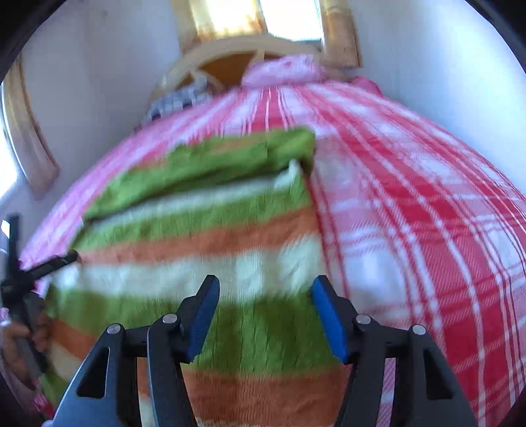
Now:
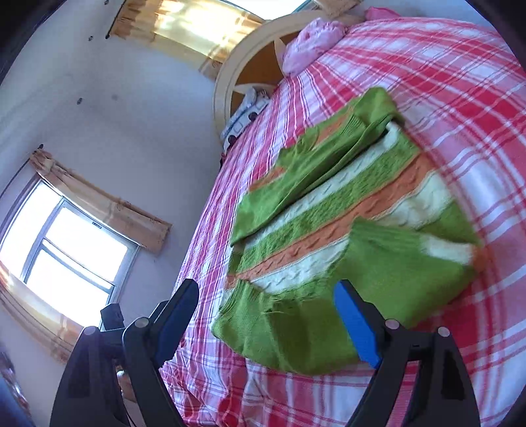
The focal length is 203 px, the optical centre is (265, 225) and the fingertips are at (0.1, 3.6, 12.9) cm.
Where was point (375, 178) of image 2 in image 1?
[239, 212]
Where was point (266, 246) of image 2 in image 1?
[106, 235]
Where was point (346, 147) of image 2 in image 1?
[233, 166]
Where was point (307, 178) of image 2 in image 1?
[175, 180]
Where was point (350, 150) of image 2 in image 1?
[232, 170]
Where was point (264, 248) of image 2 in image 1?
[103, 236]
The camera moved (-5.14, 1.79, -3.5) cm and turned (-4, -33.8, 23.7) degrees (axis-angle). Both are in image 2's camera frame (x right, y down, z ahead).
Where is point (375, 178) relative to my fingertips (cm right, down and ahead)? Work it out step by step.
Match in image 1: (239, 212)
Lens distortion: too large to triangulate
Depth ≈ 21.0 cm
Right of the camera ≈ 13.0 cm
Down from the camera ≈ -5.6 cm
From the fingertips = (right, down, depth) - fingertips = (13.0, -5.6, 21.0) - (0.1, 3.6, 12.9) = (12.9, -9.2, 8.1) cm
Between the fingers? no
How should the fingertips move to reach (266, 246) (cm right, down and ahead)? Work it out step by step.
Match in image 1: (106, 235)
Lens distortion: too large to triangulate
Depth ≈ 35.1 cm
Right of the camera = (x - centre x) × depth / focal length = (266 - 265) × 35.1 / 203 = 0.2 cm
Down from the camera = (y - centre y) × depth / focal length = (246 - 225) × 35.1 / 203 = 3.6 cm
From the fingertips = (right, down, depth) - fingertips = (0.2, 3.6, 35.1) - (0.1, 3.6, 12.9) = (0.1, 0.0, 22.2) cm
Between the fingers? no
